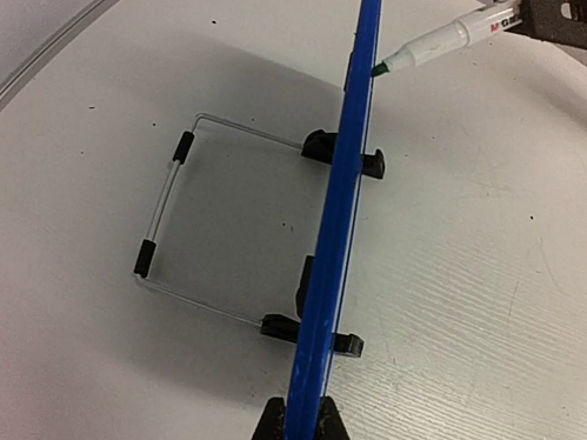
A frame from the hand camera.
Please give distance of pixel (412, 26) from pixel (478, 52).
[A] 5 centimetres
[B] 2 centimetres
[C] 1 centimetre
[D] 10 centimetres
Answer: [D]
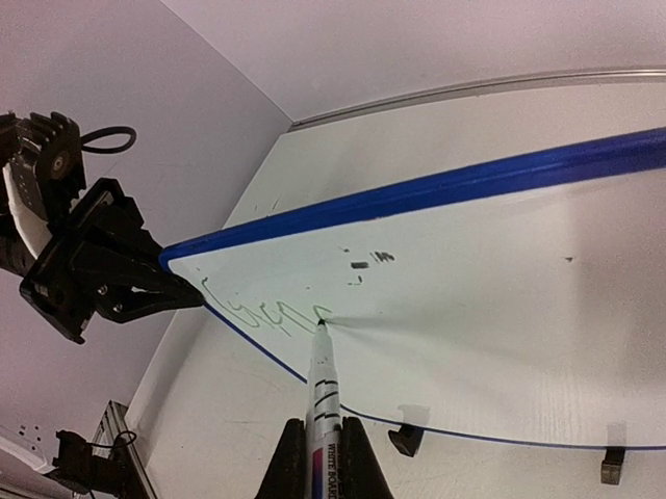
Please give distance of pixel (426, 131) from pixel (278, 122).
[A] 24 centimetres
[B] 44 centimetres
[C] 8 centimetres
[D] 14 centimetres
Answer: [B]
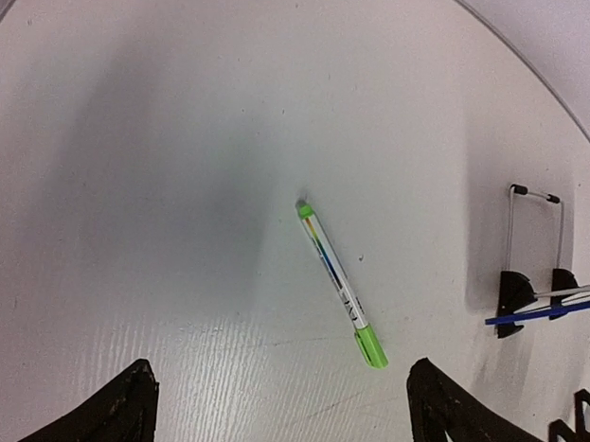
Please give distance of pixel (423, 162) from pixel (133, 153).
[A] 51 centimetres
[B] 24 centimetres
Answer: [B]
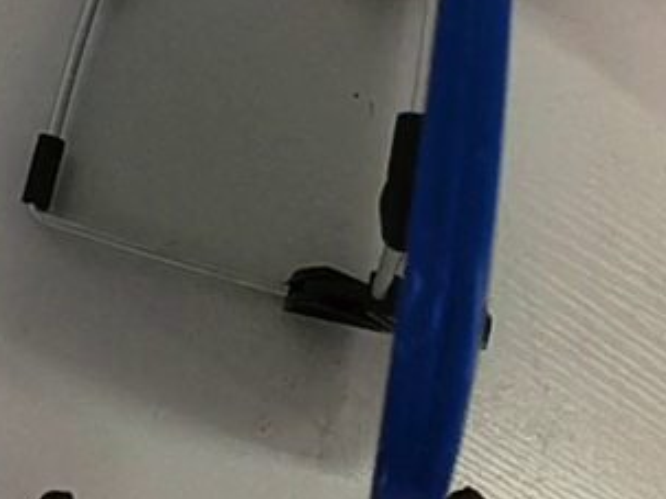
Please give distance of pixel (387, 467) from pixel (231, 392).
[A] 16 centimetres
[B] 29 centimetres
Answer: [A]
